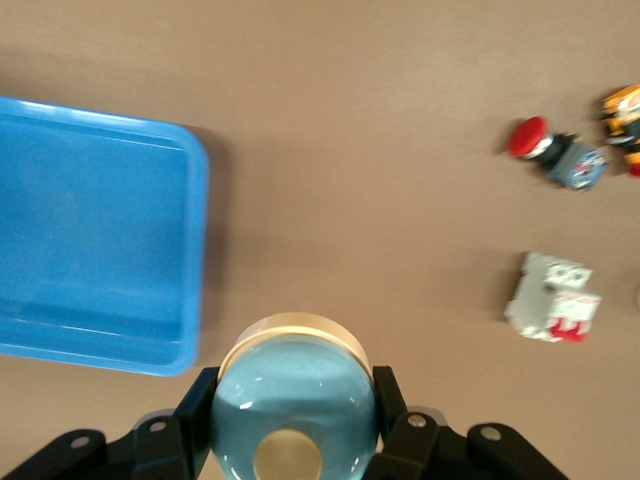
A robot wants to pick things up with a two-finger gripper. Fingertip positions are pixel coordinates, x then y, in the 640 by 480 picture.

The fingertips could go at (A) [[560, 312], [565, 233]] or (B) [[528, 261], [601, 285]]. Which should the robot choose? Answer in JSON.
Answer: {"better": "B", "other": "finger_hits_object"}

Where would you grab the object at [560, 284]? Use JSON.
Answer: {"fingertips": [[510, 330], [593, 291]]}

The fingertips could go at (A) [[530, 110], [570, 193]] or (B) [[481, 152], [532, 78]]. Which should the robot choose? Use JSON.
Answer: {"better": "A", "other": "misses"}

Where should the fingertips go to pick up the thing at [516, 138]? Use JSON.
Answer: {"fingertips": [[530, 181], [571, 122]]}

